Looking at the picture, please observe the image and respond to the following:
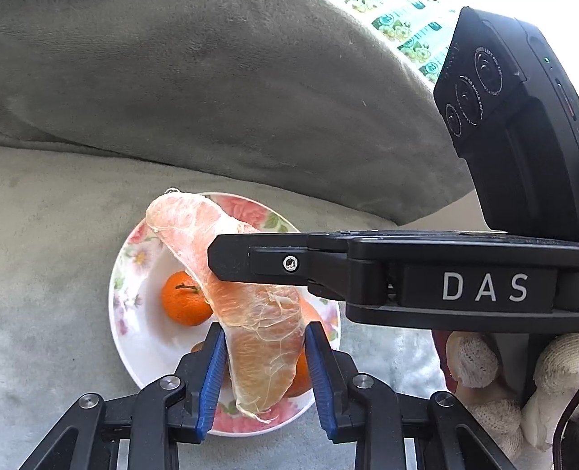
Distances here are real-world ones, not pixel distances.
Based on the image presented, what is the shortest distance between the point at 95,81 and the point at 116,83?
0.016 m

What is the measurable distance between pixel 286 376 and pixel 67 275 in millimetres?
155

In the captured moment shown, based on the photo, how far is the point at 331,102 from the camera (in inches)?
8.30

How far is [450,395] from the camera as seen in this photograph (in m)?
0.065

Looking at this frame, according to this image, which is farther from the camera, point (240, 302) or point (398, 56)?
point (398, 56)

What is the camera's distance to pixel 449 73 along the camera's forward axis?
0.097 meters

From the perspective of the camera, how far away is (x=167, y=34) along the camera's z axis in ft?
0.390

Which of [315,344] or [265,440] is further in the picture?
[265,440]

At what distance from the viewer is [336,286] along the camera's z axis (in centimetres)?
7.0

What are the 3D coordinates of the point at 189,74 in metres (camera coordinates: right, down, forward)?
(-0.063, -0.108, 0.152)

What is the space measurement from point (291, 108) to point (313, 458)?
0.289 meters

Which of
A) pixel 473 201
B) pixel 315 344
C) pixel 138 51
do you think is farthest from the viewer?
pixel 473 201

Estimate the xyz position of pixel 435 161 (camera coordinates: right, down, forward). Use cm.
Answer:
(17.8, -9.2, 29.5)

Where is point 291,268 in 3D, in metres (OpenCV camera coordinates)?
(0.001, 0.010, 0.086)

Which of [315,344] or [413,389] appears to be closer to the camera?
[315,344]

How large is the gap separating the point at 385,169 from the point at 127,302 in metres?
0.287

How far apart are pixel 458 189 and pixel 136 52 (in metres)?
0.410

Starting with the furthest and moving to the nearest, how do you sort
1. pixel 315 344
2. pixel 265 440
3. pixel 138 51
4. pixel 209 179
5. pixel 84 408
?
pixel 209 179
pixel 265 440
pixel 138 51
pixel 315 344
pixel 84 408

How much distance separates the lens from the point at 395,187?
33.9 cm

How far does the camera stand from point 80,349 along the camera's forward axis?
125mm

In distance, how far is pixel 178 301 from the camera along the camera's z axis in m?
0.153

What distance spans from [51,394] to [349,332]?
0.264 m

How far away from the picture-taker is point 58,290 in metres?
0.131
